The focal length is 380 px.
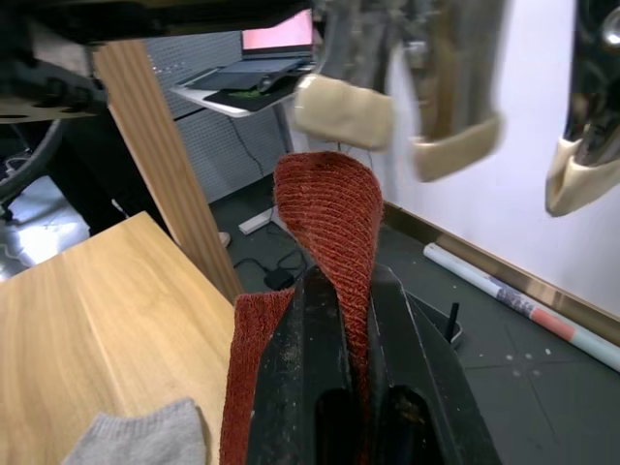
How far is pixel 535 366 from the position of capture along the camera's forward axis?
0.873 metres

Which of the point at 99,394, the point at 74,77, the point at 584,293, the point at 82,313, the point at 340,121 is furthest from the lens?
the point at 584,293

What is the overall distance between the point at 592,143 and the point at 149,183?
1.134ft

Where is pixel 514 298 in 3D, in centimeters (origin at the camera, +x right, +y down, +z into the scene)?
(54.1, 17.8, 99.7)

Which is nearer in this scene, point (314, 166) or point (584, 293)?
point (314, 166)

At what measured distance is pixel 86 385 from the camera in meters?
0.277

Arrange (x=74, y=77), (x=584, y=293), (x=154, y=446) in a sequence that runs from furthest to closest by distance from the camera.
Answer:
1. (x=584, y=293)
2. (x=154, y=446)
3. (x=74, y=77)

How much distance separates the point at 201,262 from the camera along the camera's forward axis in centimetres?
41.5

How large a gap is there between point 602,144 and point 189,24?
113mm

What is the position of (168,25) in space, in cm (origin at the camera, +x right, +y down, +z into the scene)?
(-3.7, -5.3, 9.8)

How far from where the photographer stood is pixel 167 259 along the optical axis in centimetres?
38.2

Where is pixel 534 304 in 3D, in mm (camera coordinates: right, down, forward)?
(575, 188, 967)

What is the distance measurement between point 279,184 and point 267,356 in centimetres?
3.8

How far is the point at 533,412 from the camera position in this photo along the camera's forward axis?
803mm

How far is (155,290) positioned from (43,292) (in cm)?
13.5

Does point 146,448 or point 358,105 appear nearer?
point 358,105

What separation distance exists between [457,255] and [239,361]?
1.141m

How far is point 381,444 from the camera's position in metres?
0.061

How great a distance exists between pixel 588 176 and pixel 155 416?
25.3 centimetres

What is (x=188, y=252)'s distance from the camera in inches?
15.89

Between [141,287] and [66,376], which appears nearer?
[66,376]

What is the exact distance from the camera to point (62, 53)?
9.7cm

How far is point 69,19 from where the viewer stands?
93 millimetres
